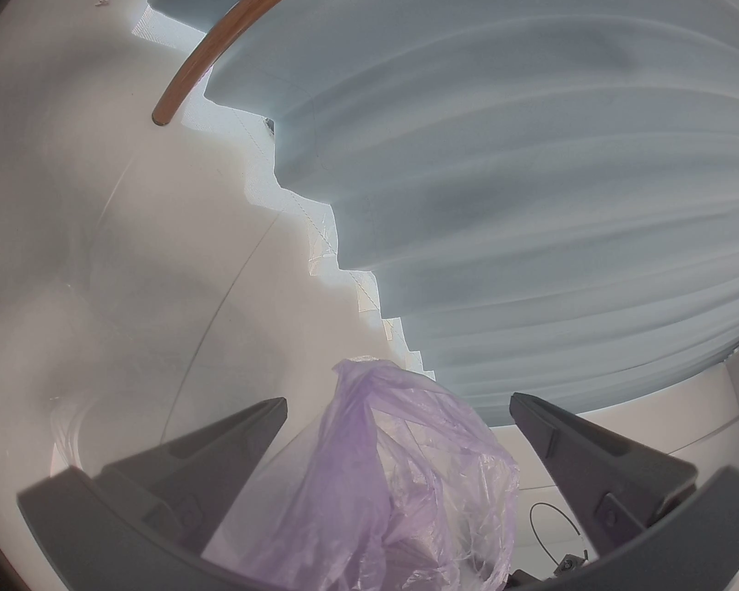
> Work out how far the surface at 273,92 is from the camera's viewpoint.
It's about 0.268 m away.
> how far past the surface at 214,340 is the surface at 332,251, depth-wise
My estimate is 0.231 m.
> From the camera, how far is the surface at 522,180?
That's 0.314 m.
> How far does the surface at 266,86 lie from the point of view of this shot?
About 0.254 m.
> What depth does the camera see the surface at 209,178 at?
About 0.273 m from the camera.
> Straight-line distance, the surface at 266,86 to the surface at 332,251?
0.324 m or so.
